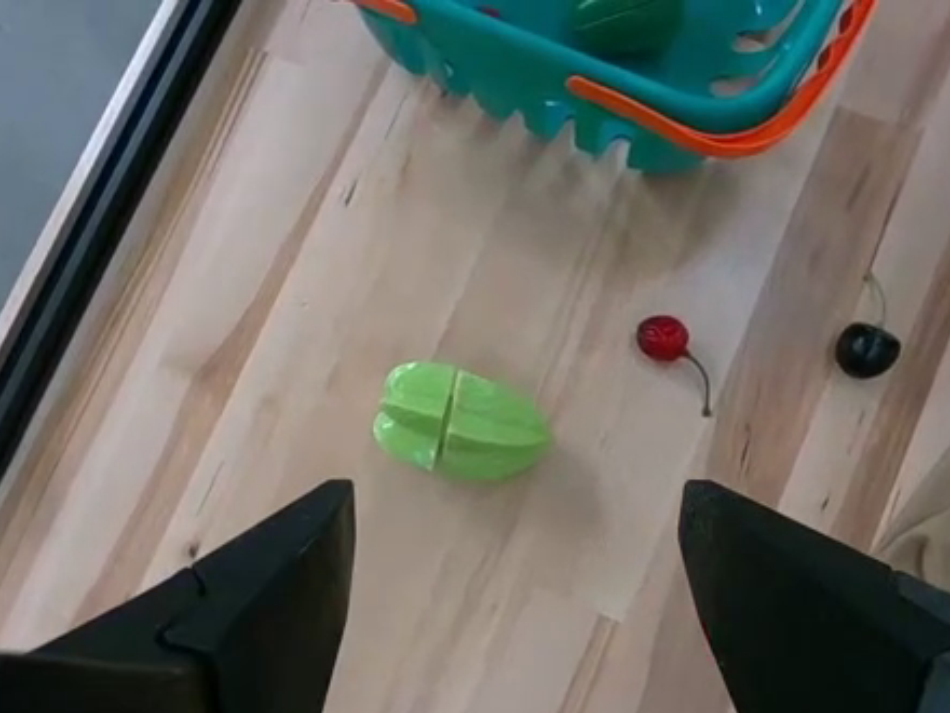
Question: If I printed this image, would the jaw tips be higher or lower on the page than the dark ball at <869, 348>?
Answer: Lower

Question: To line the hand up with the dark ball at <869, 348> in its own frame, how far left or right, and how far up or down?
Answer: Right 17.2 centimetres and down 3.3 centimetres

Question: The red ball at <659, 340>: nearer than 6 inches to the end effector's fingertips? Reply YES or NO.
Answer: NO

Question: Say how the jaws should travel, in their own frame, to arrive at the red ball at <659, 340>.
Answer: Right 8.0 centimetres, down 3.3 centimetres and forward 22.5 centimetres

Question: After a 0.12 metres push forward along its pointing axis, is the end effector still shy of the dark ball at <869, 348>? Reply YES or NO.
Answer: YES

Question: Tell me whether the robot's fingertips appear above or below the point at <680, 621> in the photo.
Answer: Above

